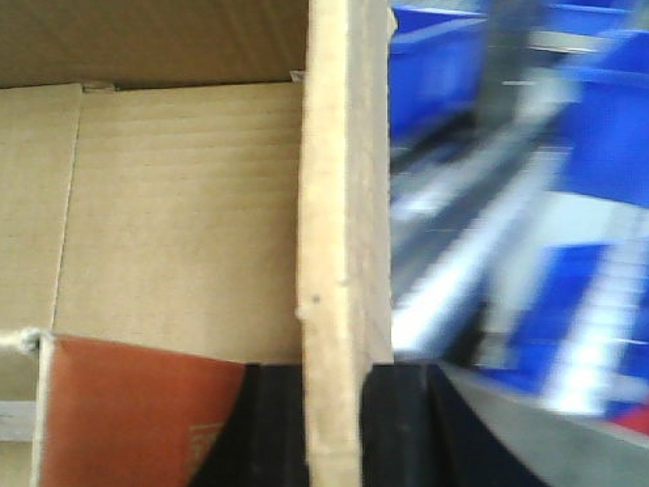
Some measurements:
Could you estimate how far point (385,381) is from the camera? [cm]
9.7 cm

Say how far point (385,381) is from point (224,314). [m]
0.197 m

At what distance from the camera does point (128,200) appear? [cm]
31.0 cm

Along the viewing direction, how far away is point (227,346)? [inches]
11.1 in

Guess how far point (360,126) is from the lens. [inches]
4.0 in

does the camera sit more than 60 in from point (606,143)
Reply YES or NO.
NO

